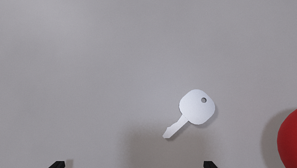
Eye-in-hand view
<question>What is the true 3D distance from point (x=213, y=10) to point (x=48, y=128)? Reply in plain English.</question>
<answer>distance from point (x=213, y=10) to point (x=48, y=128) is roughly 16.9 cm</answer>
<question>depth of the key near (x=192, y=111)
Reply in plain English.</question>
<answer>The z-distance from the camera to the key near (x=192, y=111) is 11.2 cm.</answer>
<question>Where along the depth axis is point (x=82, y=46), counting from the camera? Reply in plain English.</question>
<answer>Relative to the camera, point (x=82, y=46) sits at a depth of 13.7 cm.</answer>
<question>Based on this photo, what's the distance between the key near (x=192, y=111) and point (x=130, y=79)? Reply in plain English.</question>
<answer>Taking depth into account, the key near (x=192, y=111) and point (x=130, y=79) are 5.4 cm apart.</answer>
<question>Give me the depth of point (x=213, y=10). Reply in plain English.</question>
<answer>Relative to the camera, point (x=213, y=10) sits at a depth of 13.1 cm.</answer>
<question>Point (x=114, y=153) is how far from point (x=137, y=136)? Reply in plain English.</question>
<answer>Measured in 3D, the distance from point (x=137, y=136) to point (x=114, y=153) is 2.1 cm.</answer>
